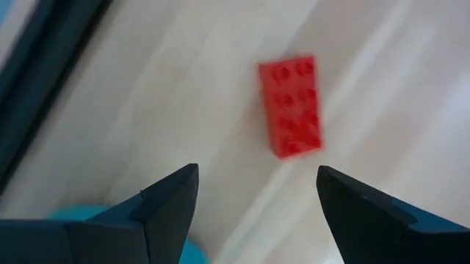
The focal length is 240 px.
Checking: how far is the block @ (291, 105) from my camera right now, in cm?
roughly 15.2 centimeters
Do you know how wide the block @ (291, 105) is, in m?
roughly 0.035 meters
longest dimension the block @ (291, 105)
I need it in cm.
roughly 6.2 centimeters
